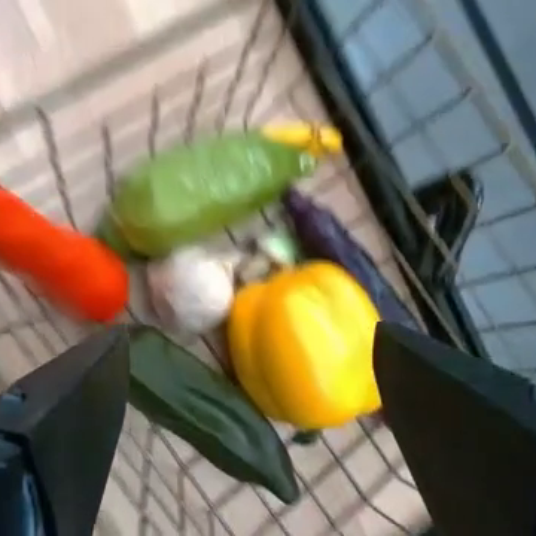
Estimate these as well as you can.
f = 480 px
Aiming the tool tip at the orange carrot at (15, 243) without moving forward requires 0.077 metres left and 0.003 metres up.
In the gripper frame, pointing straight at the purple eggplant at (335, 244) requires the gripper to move down.
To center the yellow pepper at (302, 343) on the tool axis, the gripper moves 0.038 metres right and 0.054 metres down.
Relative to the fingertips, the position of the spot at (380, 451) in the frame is lower.
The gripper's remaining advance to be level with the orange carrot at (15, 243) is 0.072 metres.
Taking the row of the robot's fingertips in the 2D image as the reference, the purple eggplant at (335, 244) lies above it.
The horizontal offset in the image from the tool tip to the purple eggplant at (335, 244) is 0.068 metres right.
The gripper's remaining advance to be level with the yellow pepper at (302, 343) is 0.101 metres.
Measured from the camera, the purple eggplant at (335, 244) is 0.277 metres away.
